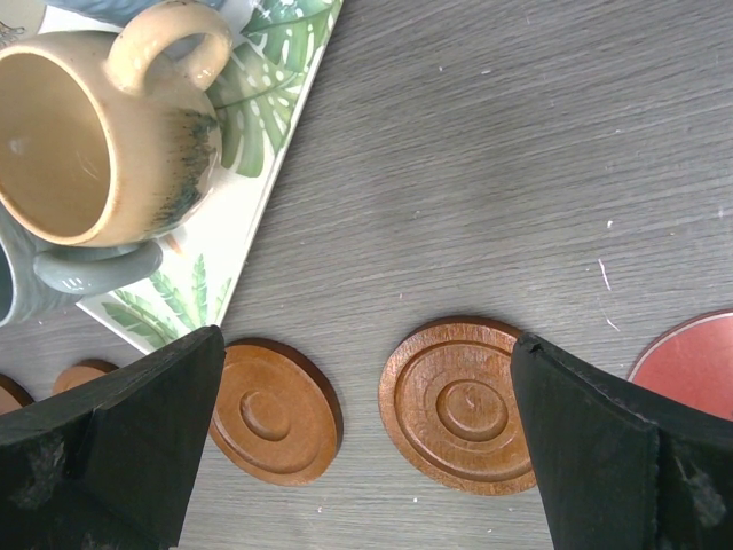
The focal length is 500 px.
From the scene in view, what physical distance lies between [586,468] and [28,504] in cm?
9.4

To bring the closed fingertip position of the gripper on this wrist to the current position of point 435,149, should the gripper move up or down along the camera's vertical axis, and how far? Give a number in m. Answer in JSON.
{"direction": "up", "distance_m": 0.083}

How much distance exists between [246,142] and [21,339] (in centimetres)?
30.7

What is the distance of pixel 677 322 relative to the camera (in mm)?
230

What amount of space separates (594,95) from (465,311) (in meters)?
0.121

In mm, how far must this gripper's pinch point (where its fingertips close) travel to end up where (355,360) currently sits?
160

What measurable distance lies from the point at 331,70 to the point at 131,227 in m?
0.126

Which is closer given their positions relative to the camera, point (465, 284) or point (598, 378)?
point (598, 378)

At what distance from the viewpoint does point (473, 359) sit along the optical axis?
265 mm

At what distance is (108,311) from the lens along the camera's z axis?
1.170ft

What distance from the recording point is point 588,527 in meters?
0.095

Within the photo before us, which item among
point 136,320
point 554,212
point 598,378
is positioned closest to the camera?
point 598,378

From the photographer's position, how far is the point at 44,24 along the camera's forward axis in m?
0.305

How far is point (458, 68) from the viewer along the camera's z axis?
23.3 centimetres

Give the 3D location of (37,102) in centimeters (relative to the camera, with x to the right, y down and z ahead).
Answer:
(-15.6, -8.2, 23.6)

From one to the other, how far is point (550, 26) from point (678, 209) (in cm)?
9.8

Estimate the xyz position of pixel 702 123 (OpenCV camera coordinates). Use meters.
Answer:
(0.140, -0.063, 0.203)

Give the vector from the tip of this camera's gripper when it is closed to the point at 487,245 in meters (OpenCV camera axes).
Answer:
(0.063, -0.035, 0.104)

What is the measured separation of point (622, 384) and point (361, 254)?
0.194 meters

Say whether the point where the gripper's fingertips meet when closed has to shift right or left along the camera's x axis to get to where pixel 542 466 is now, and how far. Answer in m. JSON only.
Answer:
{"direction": "right", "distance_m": 0.044}

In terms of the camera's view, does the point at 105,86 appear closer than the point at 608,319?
Yes

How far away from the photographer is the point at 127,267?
277 mm

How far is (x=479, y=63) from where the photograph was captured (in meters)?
0.229

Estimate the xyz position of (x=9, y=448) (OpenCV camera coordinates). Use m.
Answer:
(-0.046, 0.022, 0.063)

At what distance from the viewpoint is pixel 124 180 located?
21.0 cm

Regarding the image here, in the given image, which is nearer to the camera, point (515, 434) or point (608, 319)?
point (608, 319)

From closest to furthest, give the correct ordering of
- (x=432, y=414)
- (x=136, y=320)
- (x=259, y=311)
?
(x=432, y=414) → (x=259, y=311) → (x=136, y=320)
